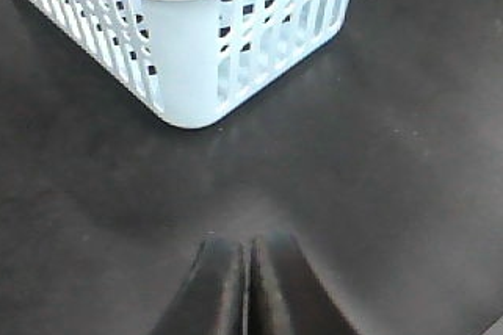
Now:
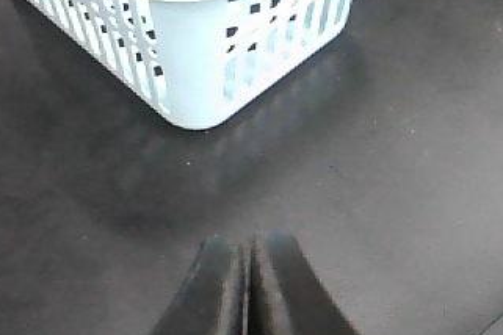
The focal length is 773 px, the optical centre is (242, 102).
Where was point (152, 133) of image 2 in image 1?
[148, 133]
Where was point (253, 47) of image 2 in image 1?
[246, 47]
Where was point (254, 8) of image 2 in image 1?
[248, 9]
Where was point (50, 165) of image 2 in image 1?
[50, 164]
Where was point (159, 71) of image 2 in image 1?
[152, 70]
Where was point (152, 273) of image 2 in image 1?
[152, 272]
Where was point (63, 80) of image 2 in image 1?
[63, 80]
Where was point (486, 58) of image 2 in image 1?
[486, 58]
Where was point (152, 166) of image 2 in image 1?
[152, 166]
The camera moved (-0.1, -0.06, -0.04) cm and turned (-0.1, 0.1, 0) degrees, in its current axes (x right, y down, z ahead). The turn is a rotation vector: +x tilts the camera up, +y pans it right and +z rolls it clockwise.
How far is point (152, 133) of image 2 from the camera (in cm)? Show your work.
In image 1: (148, 133)
Lens distortion: small
Corrected for the turn = (148, 133) rotated by (0.1, -0.1, 0) degrees = (147, 132)
Disparity in x = 147 − 152 = -5 px, too small to triangulate
Depth ≈ 46.8 cm
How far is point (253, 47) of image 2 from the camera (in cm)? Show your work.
In image 1: (246, 47)
Lens distortion: small
Corrected for the turn = (246, 47) rotated by (0.1, -0.1, 0) degrees = (245, 46)
Disparity in x = 245 − 253 = -8 px, too small to triangulate
Depth ≈ 44.1 cm
